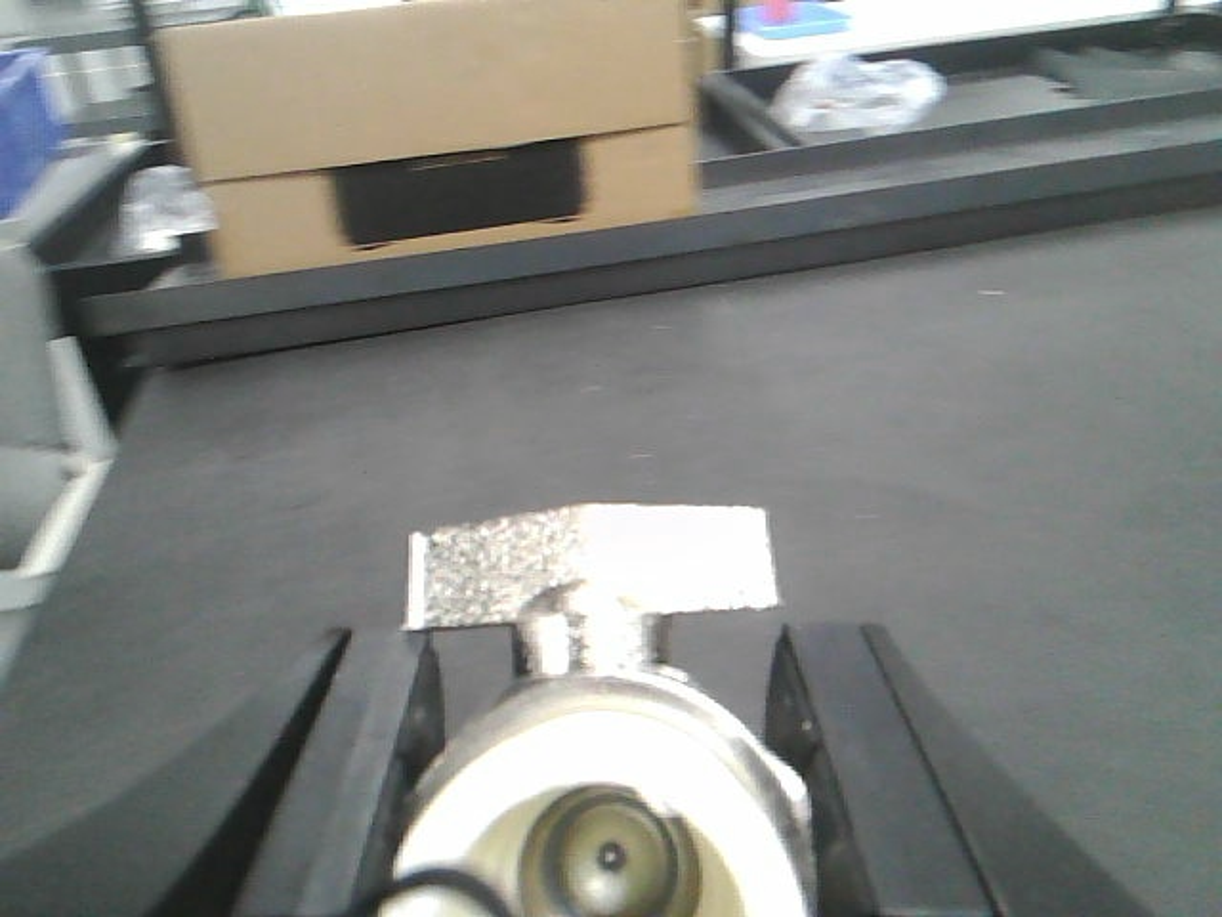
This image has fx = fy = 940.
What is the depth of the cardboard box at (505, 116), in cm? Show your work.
Real span ≈ 45.8 cm
Endpoints: (185, 154), (690, 95)
Span in pixels = √((690 − 185)² + (154 − 95)²) = 508 px
Distance = focal length × real span / span in pixels = 940 × 45.8 / 508 = 84.7 cm
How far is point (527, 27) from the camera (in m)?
0.836
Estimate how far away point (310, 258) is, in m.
0.888
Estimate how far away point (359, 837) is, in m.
0.081
